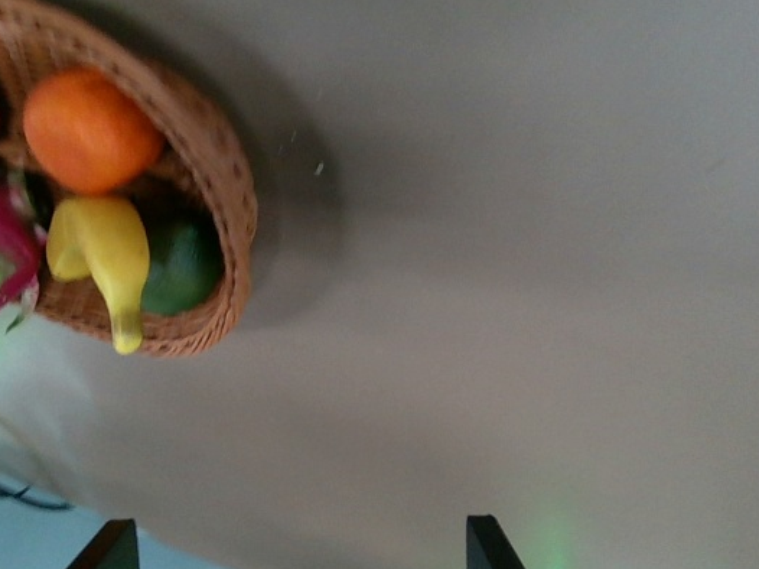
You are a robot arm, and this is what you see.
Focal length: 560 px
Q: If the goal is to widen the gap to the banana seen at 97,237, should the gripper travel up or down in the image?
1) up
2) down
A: 2)
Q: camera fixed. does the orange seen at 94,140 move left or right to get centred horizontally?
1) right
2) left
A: 1)
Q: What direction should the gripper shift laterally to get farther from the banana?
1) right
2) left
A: 1)
